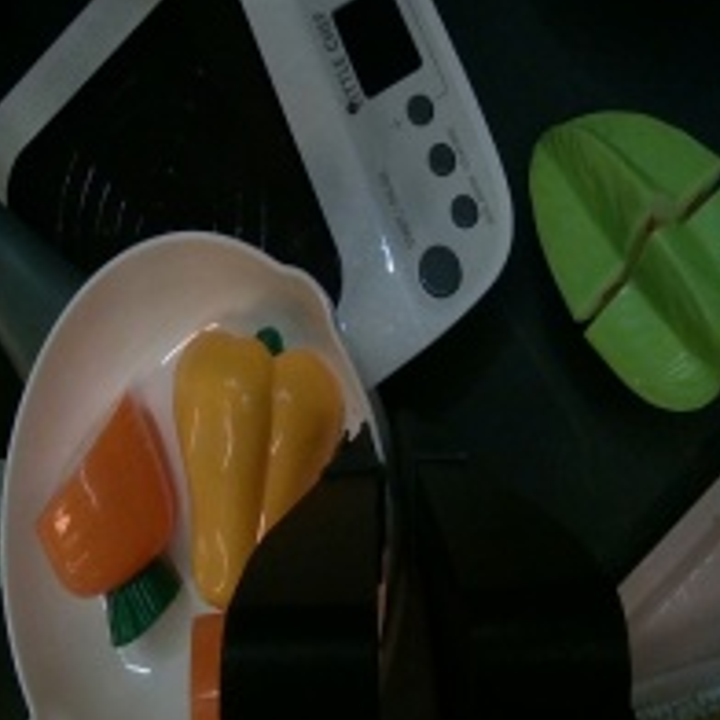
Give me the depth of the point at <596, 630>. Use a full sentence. From the look of it, the point at <596, 630> is 7.1 cm from the camera.
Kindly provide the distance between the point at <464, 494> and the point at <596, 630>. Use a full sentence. The segment joining the point at <464, 494> and the point at <596, 630> has a length of 3.1 cm.
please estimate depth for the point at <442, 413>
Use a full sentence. The point at <442, 413> appears at a camera distance of 19.1 cm.
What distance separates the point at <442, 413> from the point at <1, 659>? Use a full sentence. The distance from the point at <442, 413> to the point at <1, 659> is 20.3 cm.
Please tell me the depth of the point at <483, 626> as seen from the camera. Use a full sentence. Relative to the camera, the point at <483, 626> sits at a depth of 7.2 cm.
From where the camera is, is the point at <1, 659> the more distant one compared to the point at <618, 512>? Yep.
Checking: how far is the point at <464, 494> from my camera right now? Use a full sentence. The camera is separated from the point at <464, 494> by 9.8 cm.
